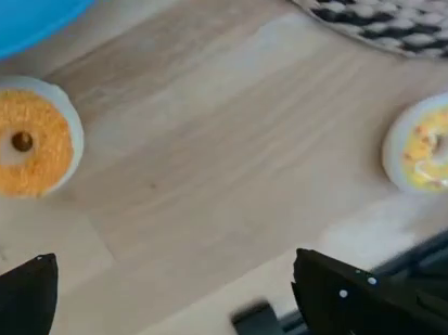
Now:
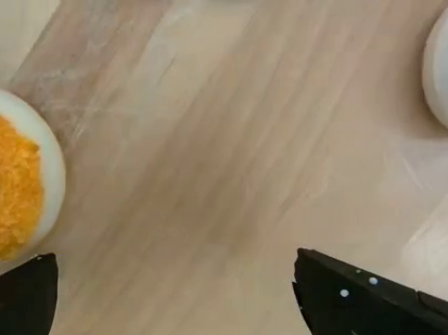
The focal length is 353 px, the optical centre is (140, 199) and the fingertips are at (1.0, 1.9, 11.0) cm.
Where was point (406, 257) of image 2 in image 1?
[322, 237]
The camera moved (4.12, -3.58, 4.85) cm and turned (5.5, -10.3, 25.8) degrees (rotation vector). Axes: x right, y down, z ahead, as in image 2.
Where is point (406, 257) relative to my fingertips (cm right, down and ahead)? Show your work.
Same point in image 1: (322, 237)
Lens distortion: small
With the camera's turn undone = (322, 237) rotated by (-5.5, 10.3, -25.8) degrees = (417, 168)
Parallax in y = 168 - 257 = -89 px
Pixels from centre = 168 - 199 = -31 px
Depth = (focal length · move down - pixels from centre · move ahead) / parallax = (353 · (-3.58) - (-31) · 4.85) / (-89) = (-1263.74 - (-150.35)) / (-89) = -1113.39 / (-89) = 12.5 cm
Right of the camera ≈ 9.6 cm
Down from the camera ≈ 2.1 cm
Offset = (right, down, depth) - fingertips = (9.6, 2.1, 12.5) - (1.0, 1.9, 11.0) = (8.6, 0.2, 1.5) cm
Would the fingertips close on that exact spot? no
